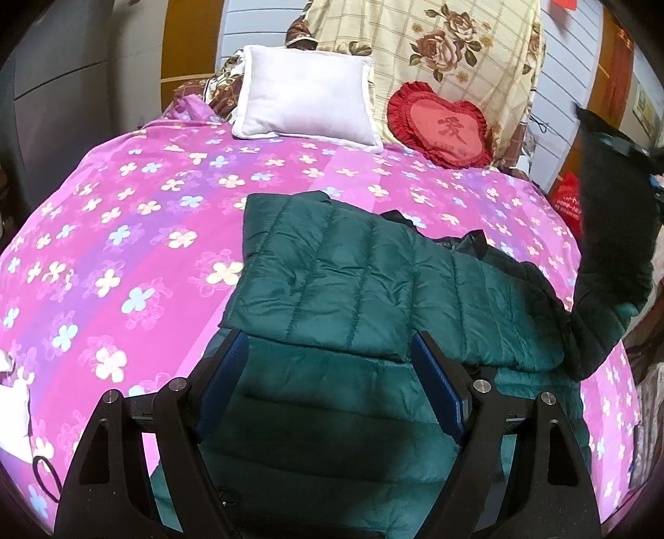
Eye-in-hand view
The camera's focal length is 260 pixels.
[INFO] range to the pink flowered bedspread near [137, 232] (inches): 10.9
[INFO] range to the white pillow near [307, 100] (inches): 22.5
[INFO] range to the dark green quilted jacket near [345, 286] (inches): 8.4
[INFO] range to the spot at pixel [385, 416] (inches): 6.3
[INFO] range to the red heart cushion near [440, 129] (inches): 30.0
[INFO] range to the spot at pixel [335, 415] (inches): 6.2
